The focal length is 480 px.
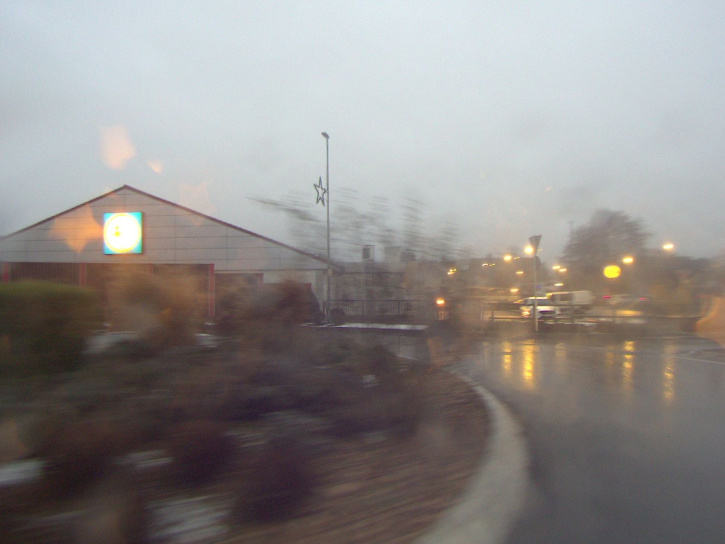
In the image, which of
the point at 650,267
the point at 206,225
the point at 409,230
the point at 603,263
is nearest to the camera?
the point at 409,230

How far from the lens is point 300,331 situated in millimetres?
7267

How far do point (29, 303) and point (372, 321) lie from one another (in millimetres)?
3496

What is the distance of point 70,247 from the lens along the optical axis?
29782 mm

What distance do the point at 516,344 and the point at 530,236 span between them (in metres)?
4.32

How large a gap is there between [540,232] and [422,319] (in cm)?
1702

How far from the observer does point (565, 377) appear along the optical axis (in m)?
8.27

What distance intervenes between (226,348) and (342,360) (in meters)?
2.11

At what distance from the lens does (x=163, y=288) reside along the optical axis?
6.85 m

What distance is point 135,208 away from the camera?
96.1 feet

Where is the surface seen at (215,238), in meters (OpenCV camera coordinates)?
(-8.87, -1.93, 28.99)

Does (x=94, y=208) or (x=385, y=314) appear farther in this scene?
(x=94, y=208)

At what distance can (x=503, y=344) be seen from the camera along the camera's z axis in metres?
18.8

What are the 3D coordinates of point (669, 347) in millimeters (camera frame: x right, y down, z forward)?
(8101, 1919, 12729)

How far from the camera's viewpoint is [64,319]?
16.8 feet

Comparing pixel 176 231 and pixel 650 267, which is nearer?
pixel 176 231

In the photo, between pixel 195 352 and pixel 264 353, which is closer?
pixel 195 352

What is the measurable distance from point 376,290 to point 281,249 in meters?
23.9

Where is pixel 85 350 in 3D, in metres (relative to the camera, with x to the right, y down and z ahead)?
(-3.25, 0.89, 5.58)

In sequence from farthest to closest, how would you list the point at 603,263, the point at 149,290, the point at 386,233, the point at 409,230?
the point at 603,263 → the point at 149,290 → the point at 386,233 → the point at 409,230

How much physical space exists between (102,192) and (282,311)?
87.4 feet

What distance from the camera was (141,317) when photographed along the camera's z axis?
6660 millimetres

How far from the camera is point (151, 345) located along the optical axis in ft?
21.7
